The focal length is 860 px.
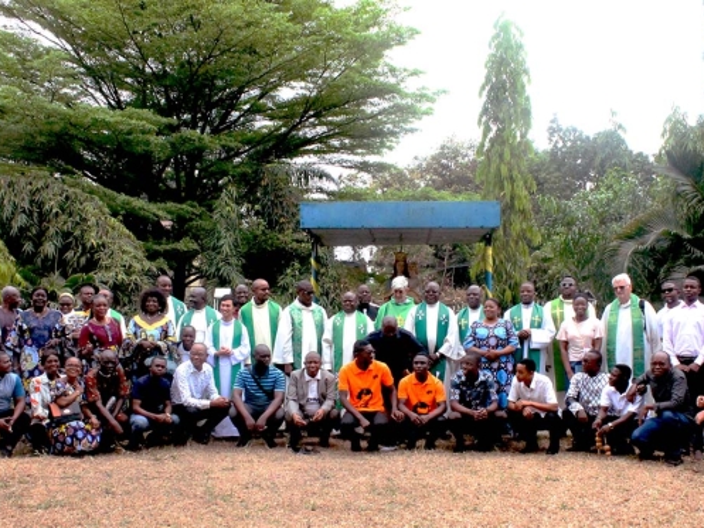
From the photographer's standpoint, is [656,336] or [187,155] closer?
[656,336]

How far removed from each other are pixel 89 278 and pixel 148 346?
203 inches

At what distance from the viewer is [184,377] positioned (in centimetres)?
865

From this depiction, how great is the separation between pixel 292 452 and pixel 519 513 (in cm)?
315

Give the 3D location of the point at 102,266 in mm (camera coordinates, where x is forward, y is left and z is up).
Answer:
(13602, 3936, -45)

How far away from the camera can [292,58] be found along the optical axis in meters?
16.9

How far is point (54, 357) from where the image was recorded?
26.4ft

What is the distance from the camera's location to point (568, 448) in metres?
8.56

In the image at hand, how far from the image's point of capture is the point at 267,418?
8.45 metres

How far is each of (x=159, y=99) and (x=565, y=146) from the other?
19626 millimetres

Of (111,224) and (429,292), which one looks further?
(111,224)

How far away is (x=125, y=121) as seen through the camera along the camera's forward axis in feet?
49.1

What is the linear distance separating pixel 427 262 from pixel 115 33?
12.5 metres

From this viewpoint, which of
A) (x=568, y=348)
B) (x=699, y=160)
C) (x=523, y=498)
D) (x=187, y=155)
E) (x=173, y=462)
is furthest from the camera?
(x=187, y=155)

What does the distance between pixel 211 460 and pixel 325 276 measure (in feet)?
29.1

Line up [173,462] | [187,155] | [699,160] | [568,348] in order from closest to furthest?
[173,462], [568,348], [699,160], [187,155]

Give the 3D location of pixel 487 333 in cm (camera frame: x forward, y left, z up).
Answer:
(888, -141, -72)

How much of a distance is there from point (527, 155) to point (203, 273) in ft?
23.9

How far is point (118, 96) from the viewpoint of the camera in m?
18.6

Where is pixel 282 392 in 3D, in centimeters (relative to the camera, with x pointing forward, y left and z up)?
(861, 69, -129)

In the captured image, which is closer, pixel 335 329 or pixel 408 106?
pixel 335 329

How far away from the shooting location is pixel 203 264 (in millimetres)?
17218

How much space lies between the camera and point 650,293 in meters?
12.9
